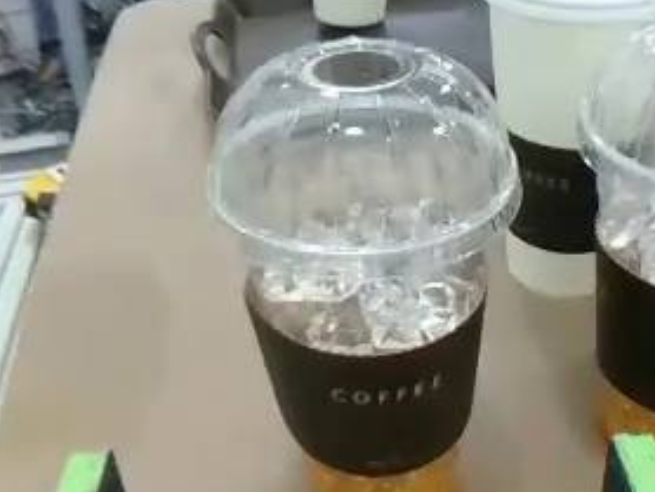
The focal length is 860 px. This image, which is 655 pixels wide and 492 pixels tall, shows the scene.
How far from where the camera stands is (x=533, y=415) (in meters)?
0.345

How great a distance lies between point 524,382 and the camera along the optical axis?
0.363 m

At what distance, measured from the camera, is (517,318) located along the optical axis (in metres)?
0.399

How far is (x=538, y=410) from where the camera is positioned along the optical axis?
347mm

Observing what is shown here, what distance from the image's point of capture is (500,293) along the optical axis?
418mm

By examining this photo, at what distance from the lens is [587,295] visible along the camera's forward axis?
0.396 m

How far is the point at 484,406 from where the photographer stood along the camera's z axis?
356mm
